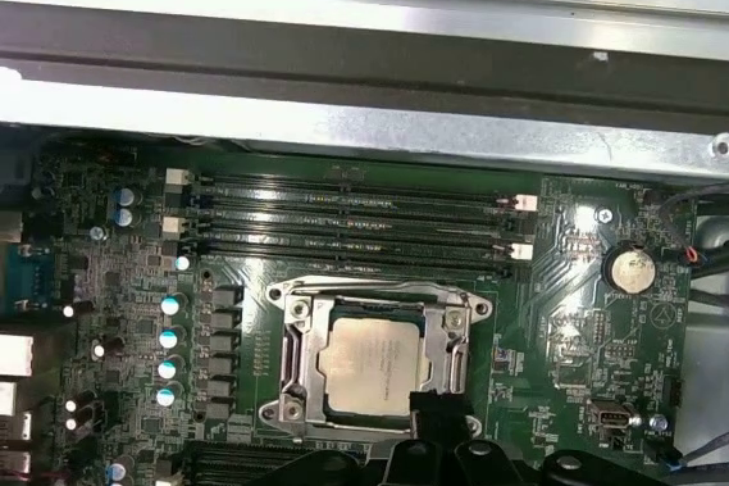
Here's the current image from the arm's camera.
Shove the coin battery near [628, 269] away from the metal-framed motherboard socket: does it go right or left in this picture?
right
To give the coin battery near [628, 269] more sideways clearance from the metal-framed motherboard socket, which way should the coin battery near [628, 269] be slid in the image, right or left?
right
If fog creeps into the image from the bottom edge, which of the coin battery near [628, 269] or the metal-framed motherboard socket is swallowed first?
the metal-framed motherboard socket
